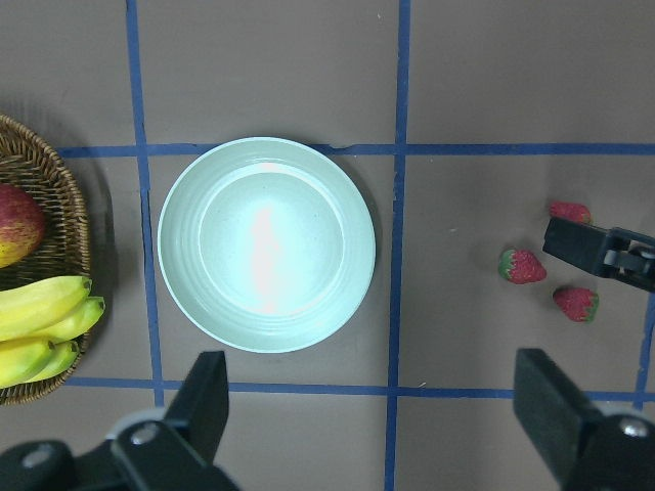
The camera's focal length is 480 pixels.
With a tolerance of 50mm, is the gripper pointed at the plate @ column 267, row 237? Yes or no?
No
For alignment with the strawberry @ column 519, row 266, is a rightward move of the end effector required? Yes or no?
Yes
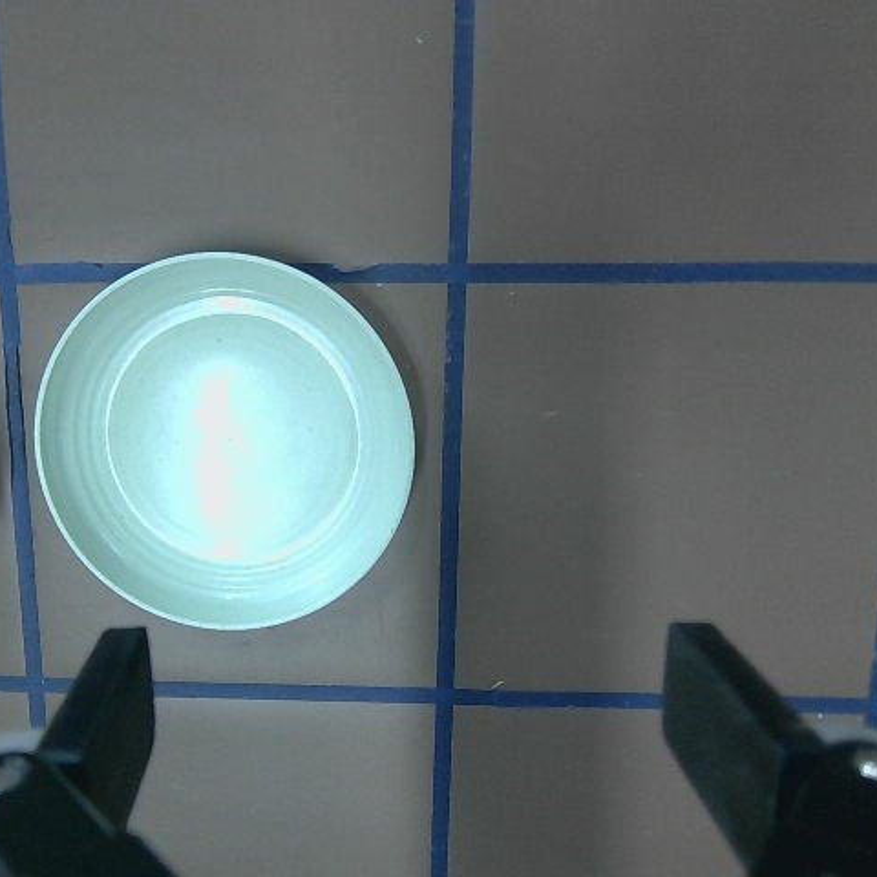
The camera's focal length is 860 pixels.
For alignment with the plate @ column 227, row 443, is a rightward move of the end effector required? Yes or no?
No
